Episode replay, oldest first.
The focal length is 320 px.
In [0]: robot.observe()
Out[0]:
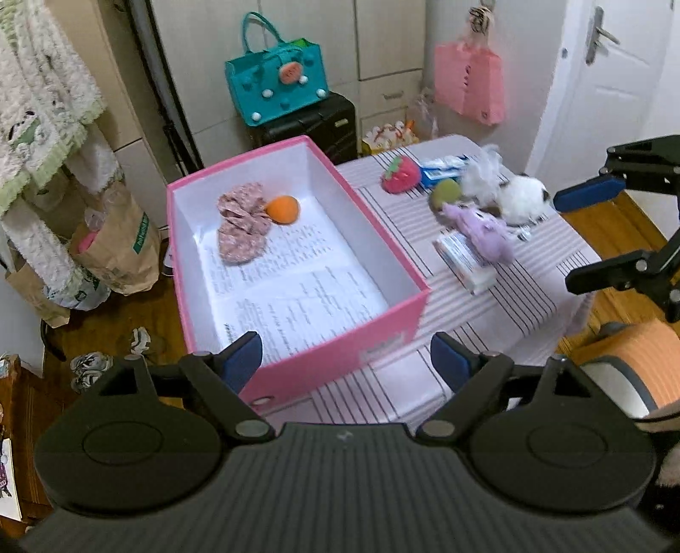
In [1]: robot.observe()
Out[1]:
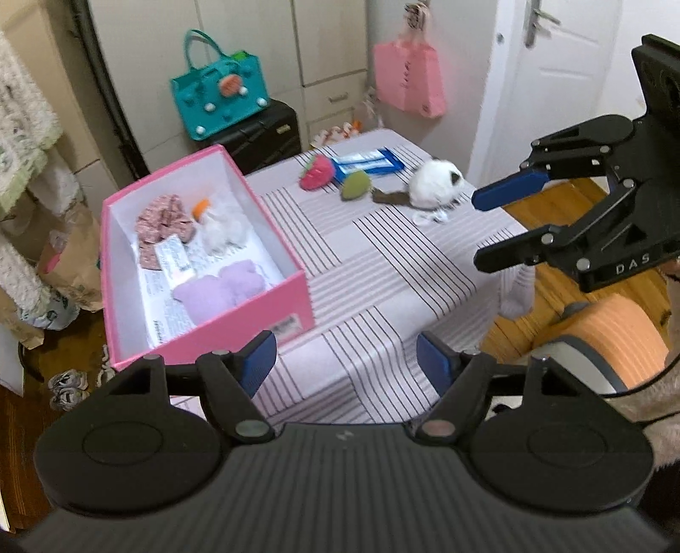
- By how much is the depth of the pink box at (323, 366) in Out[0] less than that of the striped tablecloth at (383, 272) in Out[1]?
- 5.7 inches
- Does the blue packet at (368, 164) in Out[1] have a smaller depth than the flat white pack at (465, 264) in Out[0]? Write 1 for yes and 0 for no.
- 0
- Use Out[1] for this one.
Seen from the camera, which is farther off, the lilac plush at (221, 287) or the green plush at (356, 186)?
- the green plush
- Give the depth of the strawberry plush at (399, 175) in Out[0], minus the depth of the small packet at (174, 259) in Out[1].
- 3.0 inches
